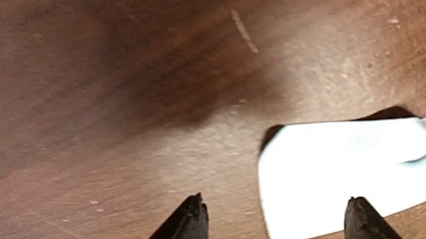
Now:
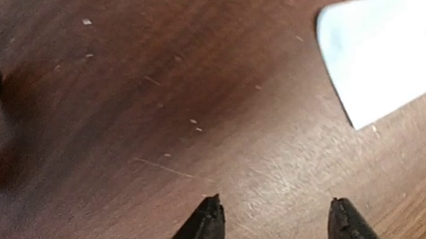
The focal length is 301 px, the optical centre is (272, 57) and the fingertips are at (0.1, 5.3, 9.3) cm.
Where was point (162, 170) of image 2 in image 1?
[60, 231]
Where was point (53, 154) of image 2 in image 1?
out of view
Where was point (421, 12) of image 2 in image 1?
[396, 145]
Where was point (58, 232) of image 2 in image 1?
out of view
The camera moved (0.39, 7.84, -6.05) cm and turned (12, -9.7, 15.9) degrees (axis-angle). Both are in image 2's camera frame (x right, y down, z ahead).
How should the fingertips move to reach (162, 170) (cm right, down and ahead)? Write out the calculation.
Match in image 1: (60, 231)
Lens distortion: too large to triangulate
Depth ~ 17.3 cm
Right of the camera ~ -7.0 cm
Down from the camera ~ 7.2 cm
From the fingertips = (right, down, depth) - fingertips = (-7.0, 7.2, 17.3) - (0.1, 5.3, 9.3) = (-7.1, 1.9, 8.0) cm
Between the fingers? no
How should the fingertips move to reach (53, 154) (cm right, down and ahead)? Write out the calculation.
Match in image 1: out of view, so can't triangulate
Depth ~ 16.7 cm
Right of the camera ~ -15.6 cm
Down from the camera ~ 6.9 cm
From the fingertips = (right, down, depth) - fingertips = (-15.6, 6.9, 16.7) - (0.1, 5.3, 9.3) = (-15.7, 1.6, 7.4) cm
Between the fingers? no
